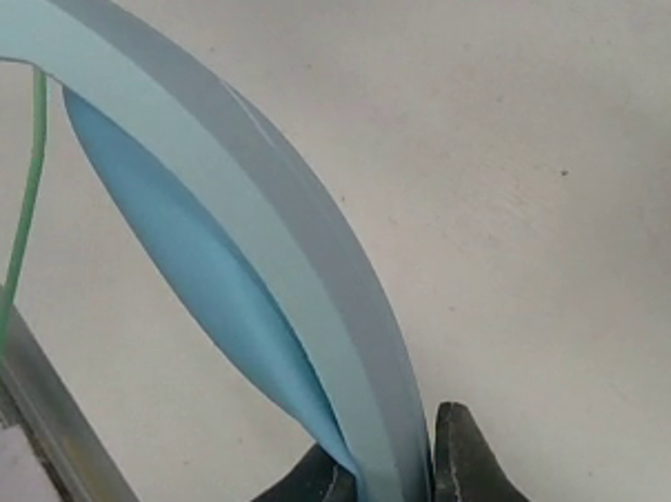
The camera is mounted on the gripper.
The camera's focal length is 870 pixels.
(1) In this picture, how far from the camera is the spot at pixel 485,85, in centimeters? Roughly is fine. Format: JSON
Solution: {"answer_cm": 45}
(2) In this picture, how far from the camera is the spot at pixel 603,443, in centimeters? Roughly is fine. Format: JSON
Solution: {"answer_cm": 35}
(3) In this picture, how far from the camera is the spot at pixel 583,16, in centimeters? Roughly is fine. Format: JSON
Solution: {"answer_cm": 43}
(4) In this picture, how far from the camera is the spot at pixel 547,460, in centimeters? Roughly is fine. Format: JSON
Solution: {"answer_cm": 36}
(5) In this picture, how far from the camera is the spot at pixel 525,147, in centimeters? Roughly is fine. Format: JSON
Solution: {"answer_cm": 42}
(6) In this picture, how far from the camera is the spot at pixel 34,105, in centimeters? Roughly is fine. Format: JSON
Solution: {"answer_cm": 67}
